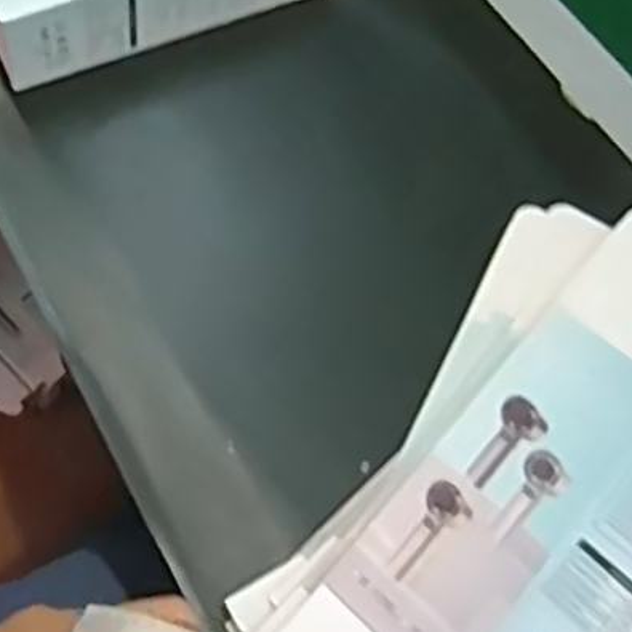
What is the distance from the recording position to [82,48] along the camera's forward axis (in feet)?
1.55

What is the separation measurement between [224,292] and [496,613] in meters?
0.19

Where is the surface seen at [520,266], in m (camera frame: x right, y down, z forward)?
(0.097, -0.026, 0.479)

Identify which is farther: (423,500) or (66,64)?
(66,64)

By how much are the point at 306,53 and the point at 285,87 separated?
25mm

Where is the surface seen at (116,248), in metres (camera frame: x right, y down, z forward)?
(-0.102, -0.034, 0.477)

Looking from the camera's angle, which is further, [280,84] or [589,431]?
[280,84]

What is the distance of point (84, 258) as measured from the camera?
471 millimetres

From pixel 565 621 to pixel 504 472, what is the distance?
0.184ft

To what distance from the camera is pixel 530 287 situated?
0.47m

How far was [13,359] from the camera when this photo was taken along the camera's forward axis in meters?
1.10

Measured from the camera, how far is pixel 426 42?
534 mm

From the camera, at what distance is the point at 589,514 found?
412mm

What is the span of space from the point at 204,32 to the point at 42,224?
141mm

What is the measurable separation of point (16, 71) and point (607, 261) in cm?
30.1

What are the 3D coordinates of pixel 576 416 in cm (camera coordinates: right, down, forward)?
(10.6, 3.9, 42.7)

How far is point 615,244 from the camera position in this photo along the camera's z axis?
1.519 feet

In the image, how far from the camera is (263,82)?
1.670 feet

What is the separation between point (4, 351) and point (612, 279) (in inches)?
32.25

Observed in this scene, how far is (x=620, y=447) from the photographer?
0.43 m
